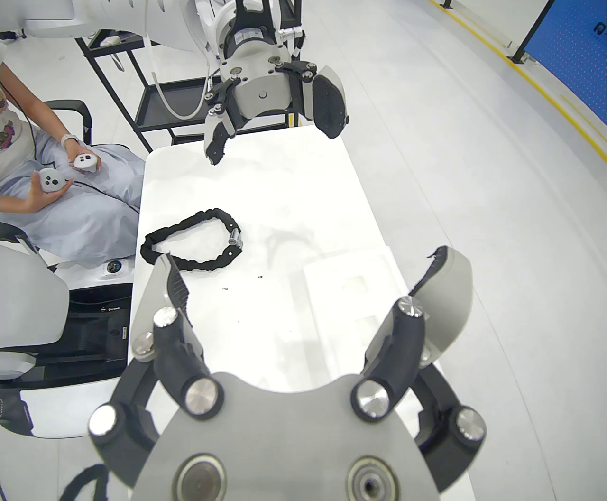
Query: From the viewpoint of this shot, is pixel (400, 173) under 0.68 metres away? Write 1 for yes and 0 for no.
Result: 0
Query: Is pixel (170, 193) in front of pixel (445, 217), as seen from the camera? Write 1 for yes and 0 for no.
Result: 1
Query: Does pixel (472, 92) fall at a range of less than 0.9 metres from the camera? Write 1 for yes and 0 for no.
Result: 0
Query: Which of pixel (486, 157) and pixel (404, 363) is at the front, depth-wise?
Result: pixel (404, 363)
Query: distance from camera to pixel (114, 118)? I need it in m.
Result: 1.7 metres
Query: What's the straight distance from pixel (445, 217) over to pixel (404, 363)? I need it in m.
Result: 1.4 metres
